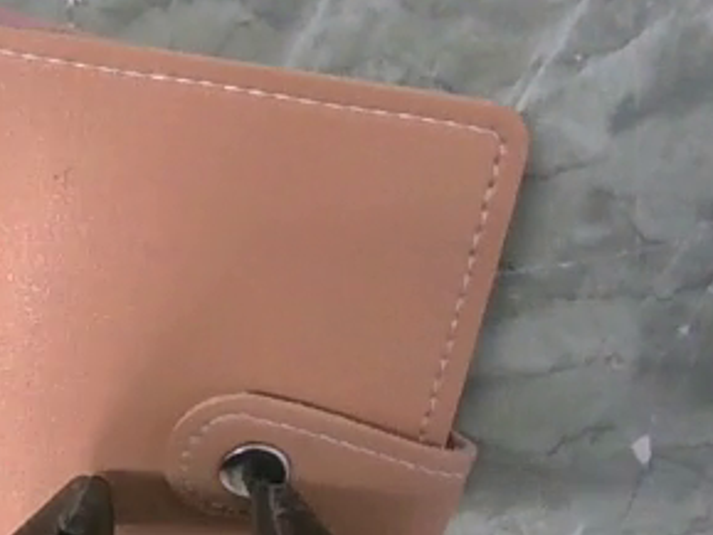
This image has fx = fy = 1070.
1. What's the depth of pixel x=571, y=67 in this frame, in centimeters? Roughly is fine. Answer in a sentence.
In this image, the depth of pixel x=571, y=67 is roughly 14 cm.
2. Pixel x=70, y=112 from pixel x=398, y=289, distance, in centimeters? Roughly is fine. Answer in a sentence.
The 3D distance between pixel x=70, y=112 and pixel x=398, y=289 comes to 5 cm.
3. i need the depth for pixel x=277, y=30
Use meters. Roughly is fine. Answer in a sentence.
The camera sees pixel x=277, y=30 at a depth of 0.14 m.
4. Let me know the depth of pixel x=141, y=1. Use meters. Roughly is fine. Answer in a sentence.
From where the picture was taken, pixel x=141, y=1 is about 0.14 m away.
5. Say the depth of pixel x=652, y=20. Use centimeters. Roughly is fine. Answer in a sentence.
Looking through the camera, pixel x=652, y=20 is about 14 cm away.
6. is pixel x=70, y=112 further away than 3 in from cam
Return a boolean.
true
